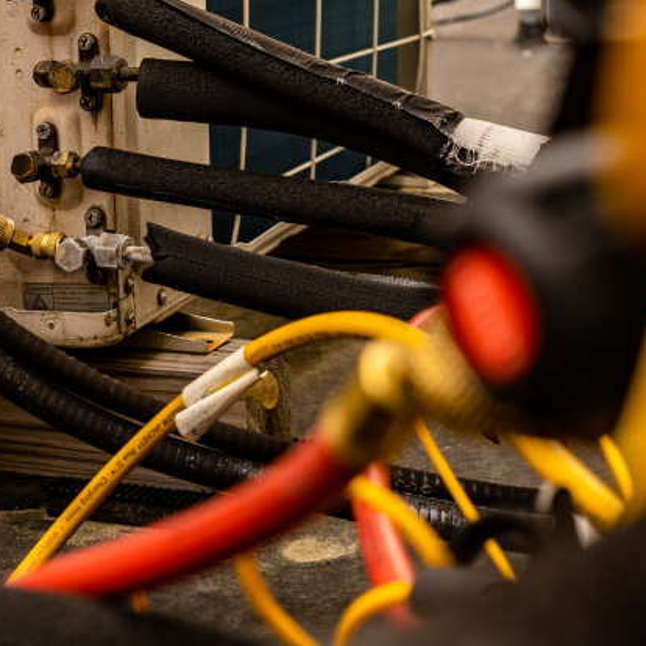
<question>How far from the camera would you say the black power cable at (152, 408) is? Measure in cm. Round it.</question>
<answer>About 90 cm</answer>
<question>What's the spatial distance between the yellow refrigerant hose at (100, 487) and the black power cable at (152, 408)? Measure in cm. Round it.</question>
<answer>About 17 cm</answer>
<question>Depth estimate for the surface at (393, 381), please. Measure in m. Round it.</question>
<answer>About 0.50 m</answer>
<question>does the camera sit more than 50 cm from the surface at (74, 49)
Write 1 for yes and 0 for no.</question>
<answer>1</answer>
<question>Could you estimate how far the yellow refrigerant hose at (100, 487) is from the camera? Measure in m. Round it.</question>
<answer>About 0.73 m</answer>
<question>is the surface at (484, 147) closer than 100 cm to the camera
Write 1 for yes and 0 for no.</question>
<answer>1</answer>
